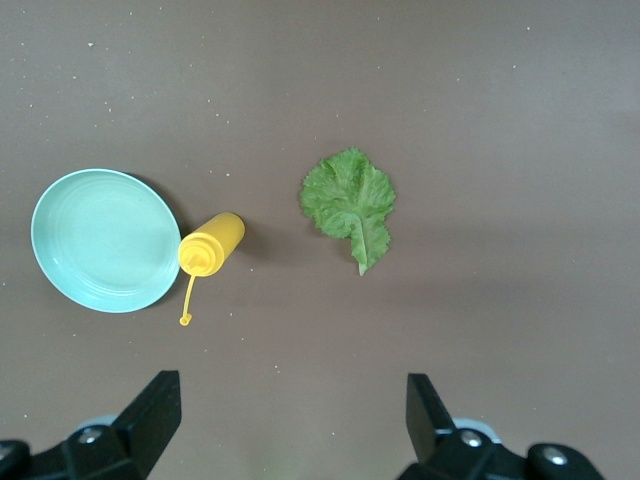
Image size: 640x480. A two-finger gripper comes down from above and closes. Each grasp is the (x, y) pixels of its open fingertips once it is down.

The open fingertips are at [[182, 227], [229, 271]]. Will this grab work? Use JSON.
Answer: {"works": true}

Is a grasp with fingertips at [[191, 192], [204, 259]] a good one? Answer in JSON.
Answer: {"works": false, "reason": "finger_hits_object"}

